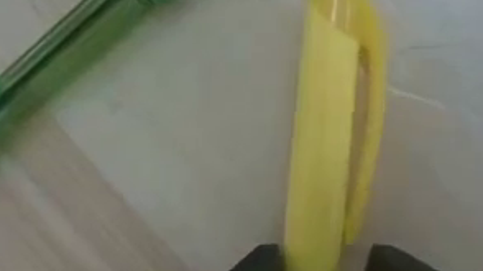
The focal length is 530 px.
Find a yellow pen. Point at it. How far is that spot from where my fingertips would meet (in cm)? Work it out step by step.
Where the fingertips would meet: at (330, 266), depth ≈ 10.9 cm
Yellow pen: at (345, 38), depth ≈ 9.9 cm
Ahead = object depth - fingertip depth = 9.9 - 10.9 = -1.0 cm
Right of the fingertips ≈ 0.2 cm
Down from the fingertips ≈ -4.4 cm
Distance = √(ahead² + right² + down²) = √((-1.0)² + 0.2² + (-4.4)²) = 4.5 cm
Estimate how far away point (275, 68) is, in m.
0.102
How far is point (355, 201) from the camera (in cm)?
10.0
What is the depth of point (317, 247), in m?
0.096
